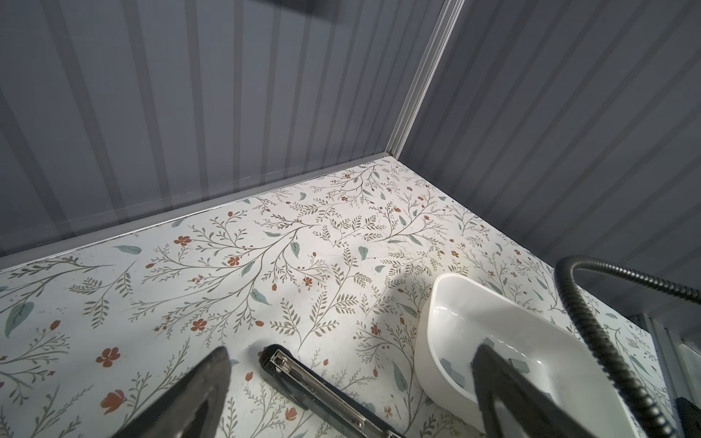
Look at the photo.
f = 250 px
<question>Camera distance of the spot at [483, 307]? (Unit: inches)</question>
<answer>14.6 in</answer>
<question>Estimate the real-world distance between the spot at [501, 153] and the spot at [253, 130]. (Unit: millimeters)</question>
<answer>611 mm</answer>
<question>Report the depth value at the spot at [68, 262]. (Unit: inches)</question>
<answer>11.1 in</answer>
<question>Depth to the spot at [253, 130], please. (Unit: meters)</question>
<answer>0.430 m</answer>
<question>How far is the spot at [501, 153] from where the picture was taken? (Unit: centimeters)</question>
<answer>65.1 cm</answer>
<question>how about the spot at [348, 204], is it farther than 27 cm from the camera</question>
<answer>Yes</answer>
